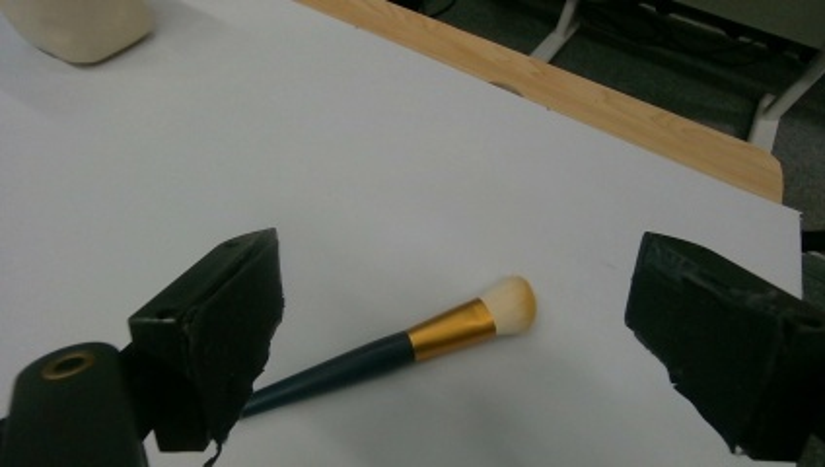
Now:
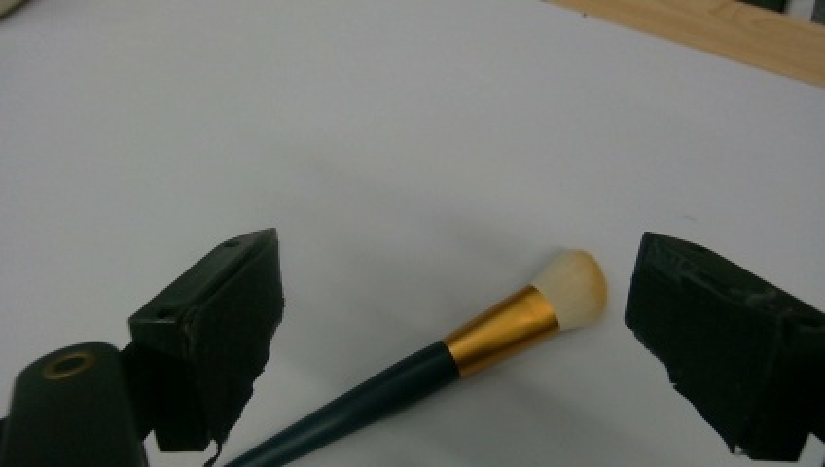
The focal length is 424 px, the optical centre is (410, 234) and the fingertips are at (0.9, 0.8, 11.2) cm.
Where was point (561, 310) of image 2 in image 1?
[498, 318]
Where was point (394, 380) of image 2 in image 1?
[363, 355]
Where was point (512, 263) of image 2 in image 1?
[467, 283]
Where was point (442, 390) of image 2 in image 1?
[399, 369]
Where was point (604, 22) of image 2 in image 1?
[564, 116]
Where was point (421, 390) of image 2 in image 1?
[383, 365]
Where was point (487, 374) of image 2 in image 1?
[436, 362]
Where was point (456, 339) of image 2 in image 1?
[416, 330]
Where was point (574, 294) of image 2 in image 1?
[508, 306]
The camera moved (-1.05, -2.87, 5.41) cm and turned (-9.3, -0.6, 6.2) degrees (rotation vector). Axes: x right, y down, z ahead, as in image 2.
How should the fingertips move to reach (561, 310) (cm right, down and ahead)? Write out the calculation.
Same point in image 1: (498, 318)
Lens distortion: small
Corrected for the turn = (498, 318) rotated by (9.3, 0.6, -6.2) degrees = (506, 238)
Shift in y = 238 - 310 = -72 px
Pixels from centre = 238 - 234 = 4 px
Depth = (focal length * move down - pixels from centre * move ahead) / shift = (424 * (-2.87) - 4 * 5.41) / (-72) = (-1216.88 - 21.64) / (-72) = -1238.52 / (-72) = 17.2 cm
Right of the camera = (x - centre x) * depth / focal length = (561 - 410) * 17.2 / 424 = 6.1 cm
Down from the camera = (y - centre y) * depth / focal length = (310 - 234) * 17.2 / 424 = 3.1 cm
Offset = (right, down, depth) - fingertips = (6.1, 3.1, 17.2) - (0.9, 0.8, 11.2) = (5.2, 2.3, 6.0) cm
Between the fingers? no
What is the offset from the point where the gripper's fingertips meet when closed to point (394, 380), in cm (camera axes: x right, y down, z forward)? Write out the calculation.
Same point in image 1: (363, 355)
Lens distortion: small
Corrected for the turn = (363, 355) rotated by (9.3, 0.6, -6.2) degrees = (378, 287)
Shift in y = 287 - 380 = -93 px
Pixels from centre = 287 - 234 = 53 px
Depth = (focal length * move down - pixels from centre * move ahead) / shift = (424 * (-2.87) - 53 * 5.41) / (-93) = (-1216.88 - 286.73) / (-93) = -1503.61 / (-93) = 16.2 cm
Right of the camera = (x - centre x) * depth / focal length = (394 - 410) * 16.2 / 424 = -0.6 cm
Down from the camera = (y - centre y) * depth / focal length = (380 - 234) * 16.2 / 424 = 5.6 cm
Offset = (right, down, depth) - fingertips = (-0.6, 5.6, 16.2) - (0.9, 0.8, 11.2) = (-1.5, 4.8, 5.0) cm
Between the fingers? no
